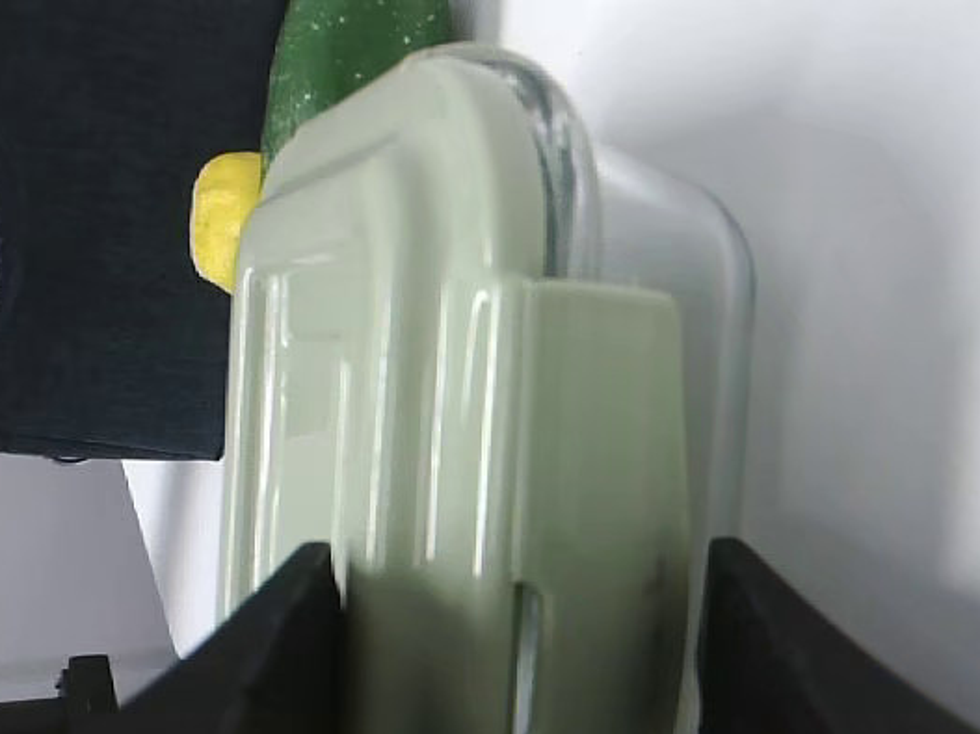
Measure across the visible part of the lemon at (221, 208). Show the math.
Physical span ≈ 4.0 cm
Edges: (202, 276), (237, 153)
Span in the image = √((237 - 202)² + (276 - 153)²) = 128 px
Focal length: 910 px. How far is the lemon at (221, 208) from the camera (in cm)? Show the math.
Distance from the camera = focal length · physical span / span in the image = 910 · 4.0 / 128 = 28.4 cm
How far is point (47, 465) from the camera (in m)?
0.921
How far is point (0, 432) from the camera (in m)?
0.368
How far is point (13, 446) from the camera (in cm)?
37.6
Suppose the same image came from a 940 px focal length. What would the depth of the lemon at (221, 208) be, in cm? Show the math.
Distance from the camera = focal length · physical span / span in the image = 940 · 4.0 / 128 = 29.4 cm
